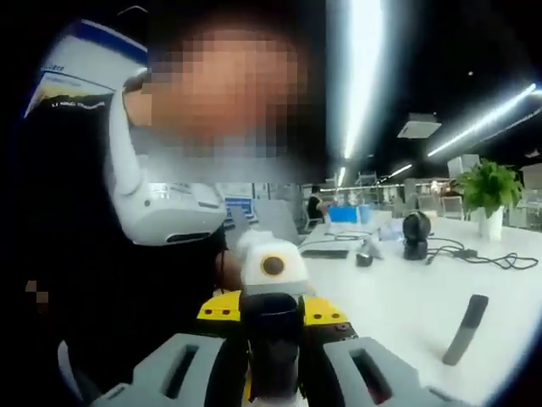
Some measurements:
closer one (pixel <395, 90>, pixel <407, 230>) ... pixel <407, 230>
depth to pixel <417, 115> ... 8 feet
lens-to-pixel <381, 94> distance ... 7 feet
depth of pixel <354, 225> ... 4 feet
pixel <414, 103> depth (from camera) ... 7 feet
